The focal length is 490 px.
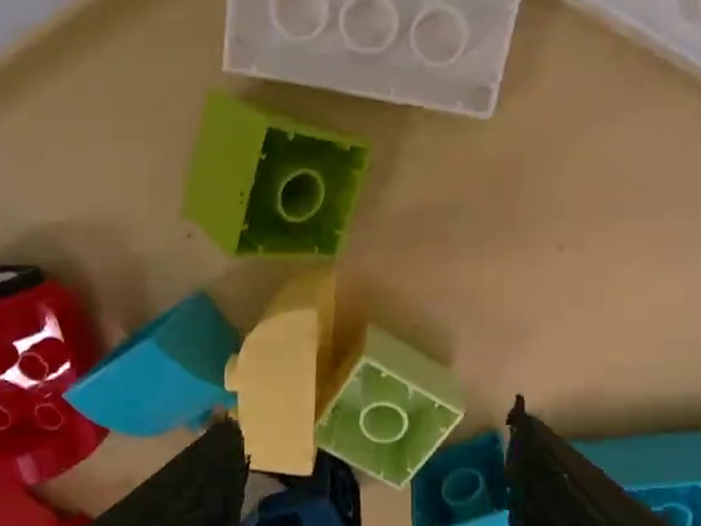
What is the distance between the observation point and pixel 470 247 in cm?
13.7

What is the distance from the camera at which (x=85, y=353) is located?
0.479ft

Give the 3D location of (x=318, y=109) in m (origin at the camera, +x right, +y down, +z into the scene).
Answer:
(-0.008, -0.041, 0.129)

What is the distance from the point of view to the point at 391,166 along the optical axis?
5.19 inches

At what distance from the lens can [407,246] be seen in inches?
5.46

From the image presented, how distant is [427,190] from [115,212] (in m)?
0.091

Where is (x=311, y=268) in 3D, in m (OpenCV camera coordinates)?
(-0.011, 0.002, 0.144)

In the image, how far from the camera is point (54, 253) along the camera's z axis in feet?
0.498

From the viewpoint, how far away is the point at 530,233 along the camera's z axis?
133 millimetres

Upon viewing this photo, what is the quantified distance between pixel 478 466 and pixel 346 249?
3.05 inches

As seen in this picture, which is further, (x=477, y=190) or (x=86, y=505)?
(x=86, y=505)

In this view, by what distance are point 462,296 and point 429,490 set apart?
0.061m

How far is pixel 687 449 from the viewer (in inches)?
5.44

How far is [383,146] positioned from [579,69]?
53 millimetres

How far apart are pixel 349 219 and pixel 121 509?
82 millimetres

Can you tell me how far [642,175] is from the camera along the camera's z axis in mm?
125

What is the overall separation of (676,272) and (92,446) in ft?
0.587

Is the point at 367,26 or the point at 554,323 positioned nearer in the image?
the point at 367,26

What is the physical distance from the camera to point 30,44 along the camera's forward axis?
125 mm

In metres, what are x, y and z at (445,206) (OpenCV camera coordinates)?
(0.026, -0.016, 0.134)

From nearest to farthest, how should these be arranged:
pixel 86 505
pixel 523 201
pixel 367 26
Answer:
pixel 367 26, pixel 523 201, pixel 86 505

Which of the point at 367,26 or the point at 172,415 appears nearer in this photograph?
the point at 367,26

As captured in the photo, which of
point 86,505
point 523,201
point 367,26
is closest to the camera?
point 367,26
